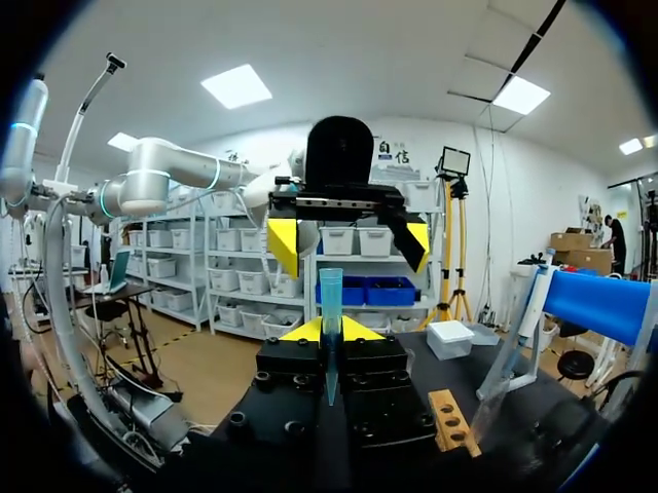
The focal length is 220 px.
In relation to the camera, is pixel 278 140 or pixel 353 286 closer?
pixel 353 286

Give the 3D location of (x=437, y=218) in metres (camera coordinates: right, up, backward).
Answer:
(1.039, 0.216, -1.991)

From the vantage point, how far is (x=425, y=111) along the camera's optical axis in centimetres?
210.3

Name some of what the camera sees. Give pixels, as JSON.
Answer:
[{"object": "test tube", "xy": [331, 309]}]

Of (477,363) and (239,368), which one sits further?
(239,368)

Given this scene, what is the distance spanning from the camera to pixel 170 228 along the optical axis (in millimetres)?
2689

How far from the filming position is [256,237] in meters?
2.016

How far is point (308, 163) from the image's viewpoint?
202 millimetres

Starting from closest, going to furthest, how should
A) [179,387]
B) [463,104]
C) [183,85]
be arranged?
1. [179,387]
2. [183,85]
3. [463,104]

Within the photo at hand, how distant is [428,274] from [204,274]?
109.31 inches

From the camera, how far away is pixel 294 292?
6.453 ft

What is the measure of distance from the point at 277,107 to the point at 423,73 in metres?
1.658

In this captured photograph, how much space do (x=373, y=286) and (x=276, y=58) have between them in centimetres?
233.4

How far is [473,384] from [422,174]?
7.651 feet

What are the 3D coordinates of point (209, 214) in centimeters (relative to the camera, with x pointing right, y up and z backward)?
(-135.2, 28.0, -207.7)

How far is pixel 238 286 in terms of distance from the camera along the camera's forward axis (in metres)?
2.140

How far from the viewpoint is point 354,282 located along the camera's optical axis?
217.9cm

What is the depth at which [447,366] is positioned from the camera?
42.3 centimetres
